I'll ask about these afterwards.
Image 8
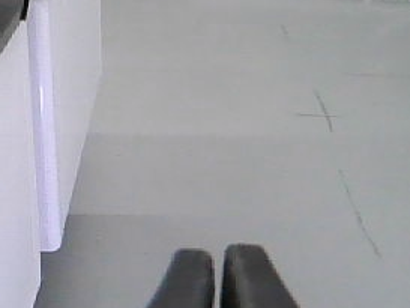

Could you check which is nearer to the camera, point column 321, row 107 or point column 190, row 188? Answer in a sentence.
Pretty sure it's point column 190, row 188.
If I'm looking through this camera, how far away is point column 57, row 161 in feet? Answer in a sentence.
The camera is 3.8 feet from point column 57, row 161.
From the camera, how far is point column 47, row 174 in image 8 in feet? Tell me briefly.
Looks like 3.7 feet.
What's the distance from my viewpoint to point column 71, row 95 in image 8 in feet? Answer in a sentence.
I'd estimate 4.3 feet.
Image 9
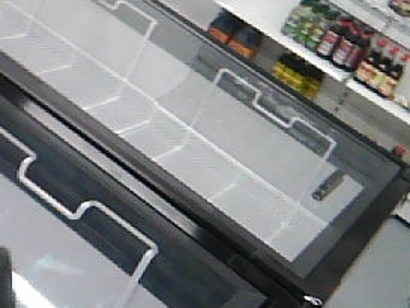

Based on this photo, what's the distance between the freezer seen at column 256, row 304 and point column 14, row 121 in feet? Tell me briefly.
Around 1.4 feet.
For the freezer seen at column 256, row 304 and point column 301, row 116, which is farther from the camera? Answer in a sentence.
It would be point column 301, row 116.
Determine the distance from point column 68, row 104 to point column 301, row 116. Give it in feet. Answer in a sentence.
I get 2.3 feet.
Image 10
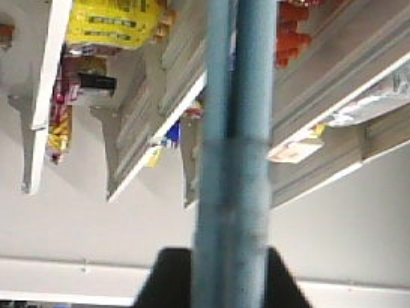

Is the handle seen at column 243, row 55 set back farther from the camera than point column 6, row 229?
nope
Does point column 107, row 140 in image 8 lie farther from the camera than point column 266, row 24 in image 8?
nope
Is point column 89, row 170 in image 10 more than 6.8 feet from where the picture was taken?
yep
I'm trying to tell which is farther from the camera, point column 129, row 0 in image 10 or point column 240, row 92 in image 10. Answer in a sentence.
Point column 129, row 0 in image 10 sits farther back.
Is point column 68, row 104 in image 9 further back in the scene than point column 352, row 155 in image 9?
nope
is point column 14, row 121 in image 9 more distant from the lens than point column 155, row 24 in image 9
nope
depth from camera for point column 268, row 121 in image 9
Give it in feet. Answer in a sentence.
Its depth is about 5.2 feet.
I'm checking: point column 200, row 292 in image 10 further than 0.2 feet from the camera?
yep
